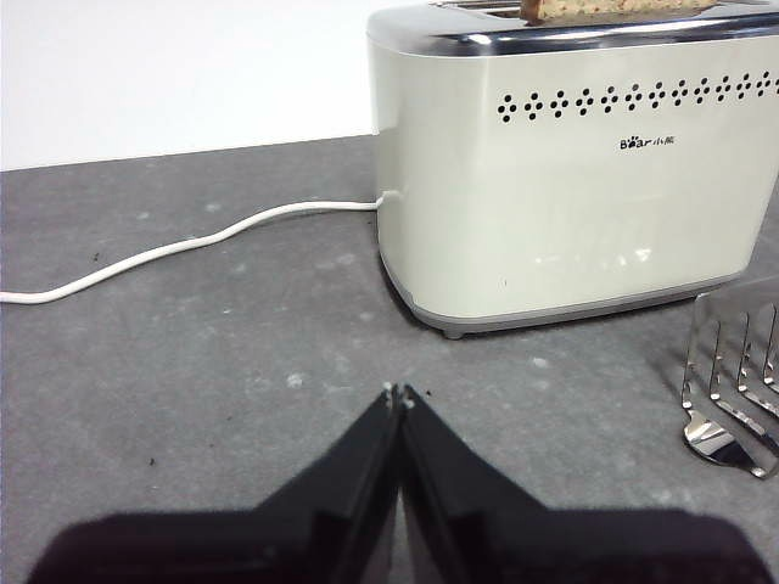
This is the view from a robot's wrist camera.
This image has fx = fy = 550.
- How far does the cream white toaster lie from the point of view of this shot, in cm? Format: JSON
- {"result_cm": 28.7}
